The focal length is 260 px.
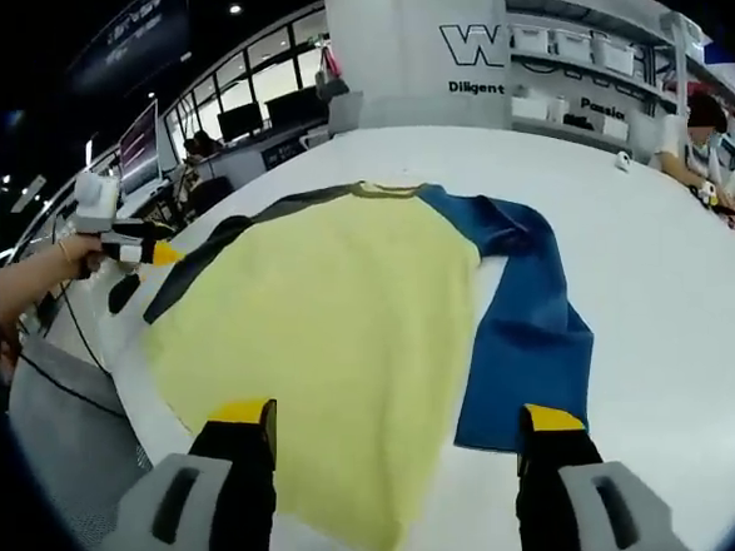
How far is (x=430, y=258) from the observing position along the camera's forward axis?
26.2cm

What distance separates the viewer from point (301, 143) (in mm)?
2155

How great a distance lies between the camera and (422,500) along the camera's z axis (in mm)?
107

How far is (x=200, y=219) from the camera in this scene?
564mm

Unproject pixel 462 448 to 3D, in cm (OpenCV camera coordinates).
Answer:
(5.5, 10.5, 12.7)

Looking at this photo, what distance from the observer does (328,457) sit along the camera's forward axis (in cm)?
13.7

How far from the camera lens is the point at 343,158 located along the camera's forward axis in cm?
66.6

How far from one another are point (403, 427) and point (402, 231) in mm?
223

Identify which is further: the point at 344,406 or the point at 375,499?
the point at 344,406

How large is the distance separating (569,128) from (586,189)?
161.5cm

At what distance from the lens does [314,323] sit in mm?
225

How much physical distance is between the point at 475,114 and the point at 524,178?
226.2 cm

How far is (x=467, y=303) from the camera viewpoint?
21.0cm

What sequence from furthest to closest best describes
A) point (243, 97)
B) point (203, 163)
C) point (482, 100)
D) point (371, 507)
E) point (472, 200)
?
point (243, 97), point (203, 163), point (482, 100), point (472, 200), point (371, 507)

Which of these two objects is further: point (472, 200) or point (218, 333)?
point (472, 200)

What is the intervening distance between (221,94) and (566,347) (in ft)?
18.169

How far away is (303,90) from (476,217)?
11.427 feet

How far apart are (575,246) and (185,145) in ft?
13.547

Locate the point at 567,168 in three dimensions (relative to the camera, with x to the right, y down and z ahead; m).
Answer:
(0.451, -0.256, 0.440)

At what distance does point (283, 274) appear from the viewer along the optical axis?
290 mm

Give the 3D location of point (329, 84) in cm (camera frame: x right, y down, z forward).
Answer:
(-41.1, -185.1, 205.5)

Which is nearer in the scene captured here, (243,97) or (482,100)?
(482,100)

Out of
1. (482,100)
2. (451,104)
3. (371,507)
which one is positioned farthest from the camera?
(482,100)
